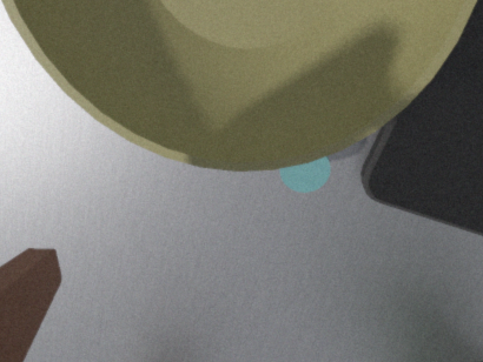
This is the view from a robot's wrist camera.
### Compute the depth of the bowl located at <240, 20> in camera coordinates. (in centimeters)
roughly 16.1 cm

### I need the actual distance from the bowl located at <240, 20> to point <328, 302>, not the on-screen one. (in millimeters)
roughly 125 mm

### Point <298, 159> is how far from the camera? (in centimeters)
roughly 14.4 cm

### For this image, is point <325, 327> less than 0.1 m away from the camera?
no

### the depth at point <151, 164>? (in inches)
roughly 7.5 in

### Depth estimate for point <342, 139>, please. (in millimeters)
roughly 141 mm

